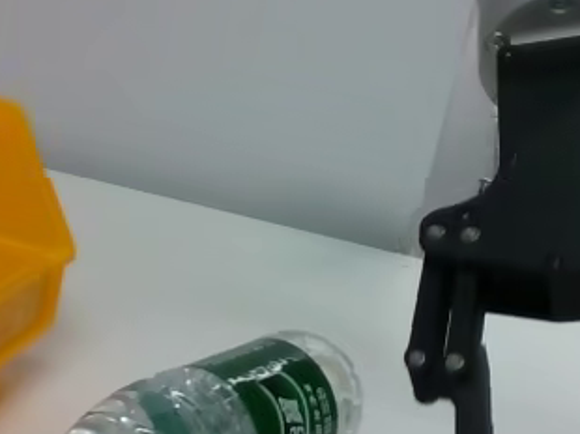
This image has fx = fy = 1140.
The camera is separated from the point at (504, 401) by 61cm.
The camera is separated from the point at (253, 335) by 62cm.
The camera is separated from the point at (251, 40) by 83cm.
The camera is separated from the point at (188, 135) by 86cm.
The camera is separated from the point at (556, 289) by 34cm.
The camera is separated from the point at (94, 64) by 85cm.
